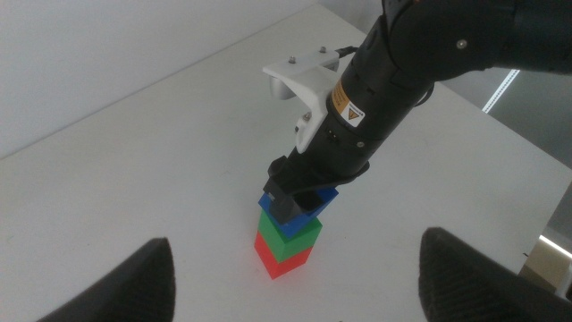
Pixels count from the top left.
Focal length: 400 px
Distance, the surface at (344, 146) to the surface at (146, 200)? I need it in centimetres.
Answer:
34.0 cm
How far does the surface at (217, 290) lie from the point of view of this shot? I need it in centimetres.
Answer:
48.2 cm
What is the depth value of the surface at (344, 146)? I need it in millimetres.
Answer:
311 mm
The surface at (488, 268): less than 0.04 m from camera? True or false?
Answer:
false
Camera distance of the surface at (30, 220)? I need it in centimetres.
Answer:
51.1 cm
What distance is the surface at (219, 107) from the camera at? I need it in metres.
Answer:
0.674 m
